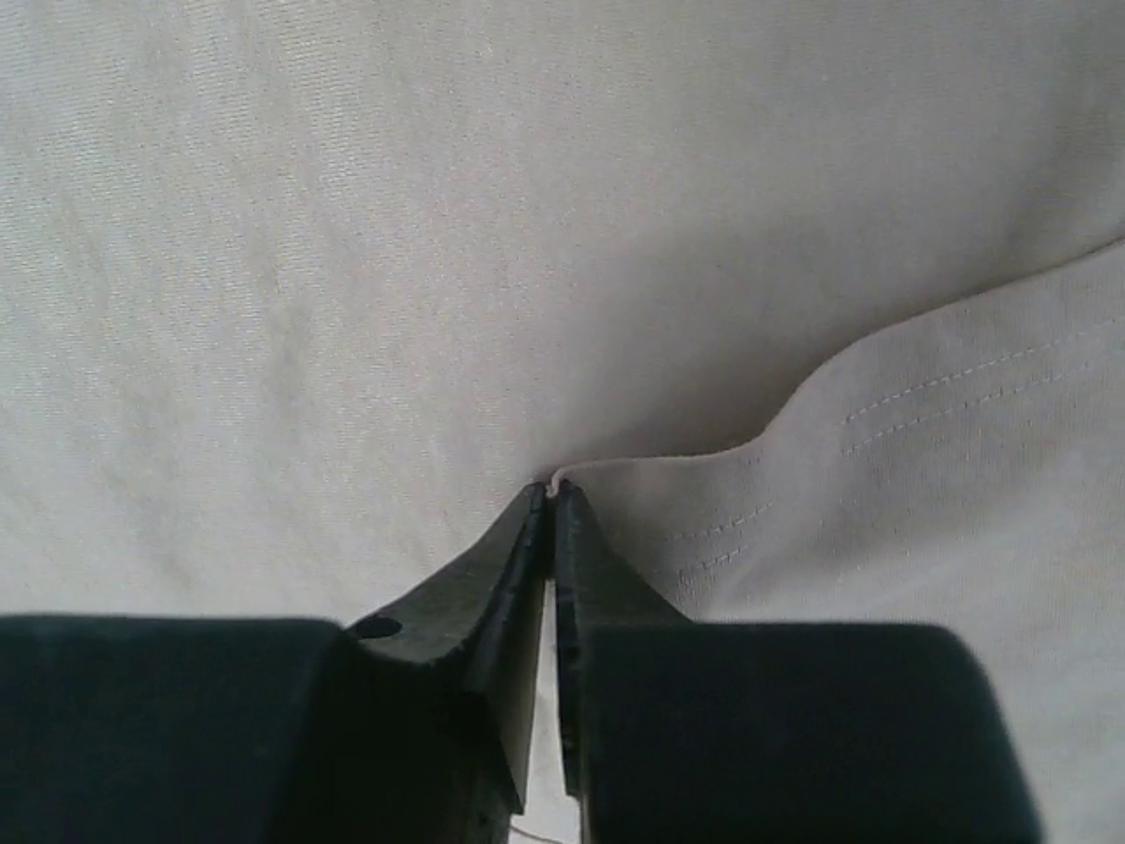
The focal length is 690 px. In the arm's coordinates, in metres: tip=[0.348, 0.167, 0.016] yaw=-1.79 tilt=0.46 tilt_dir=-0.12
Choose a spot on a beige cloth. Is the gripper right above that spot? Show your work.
Beige cloth: at (357, 264)
Spot straight below the gripper: (553, 494)
Offset right in the picture ≈ -0.037 m
Offset up in the picture ≈ 0.051 m
Picture right, in the arm's axes = (cos(yaw), sin(yaw)) = (cos(-1.79), sin(-1.79)) = (-0.217, -0.976)
Picture up, in the arm's axes = (-sin(yaw), cos(yaw)) = (0.976, -0.217)
Move = offset right × picture right + offset up × picture up = -0.037 × (-0.217, -0.976) + 0.051 × (0.976, -0.217) = (0.058, 0.025) m
Target = tip + move = (0.348, 0.167) + (0.058, 0.025) = (0.406, 0.192) m
Distance to move = √(0.058² + 0.025²) = 0.063 m
Lined up (within 0.02 m)? 0.063 ≥ 0.02, so no
